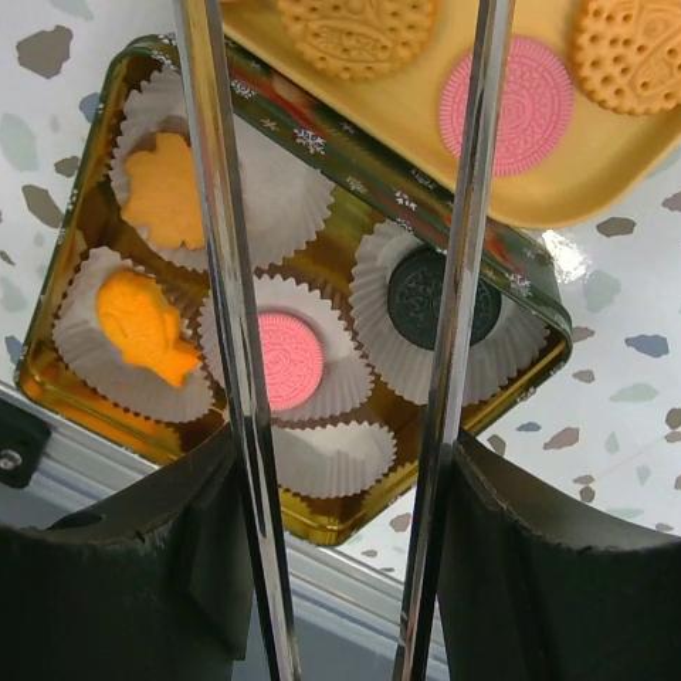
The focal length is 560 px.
For the orange fish cookie at (142, 327) versus the tan fish cookie at (163, 189) in the camera frame, the vertical direction is down.
To bring the orange fish cookie at (142, 327) to the horizontal middle of the image, push it to the right.
To be horizontally centred in the photo, the tan fish cookie at (163, 189) would need to move right.
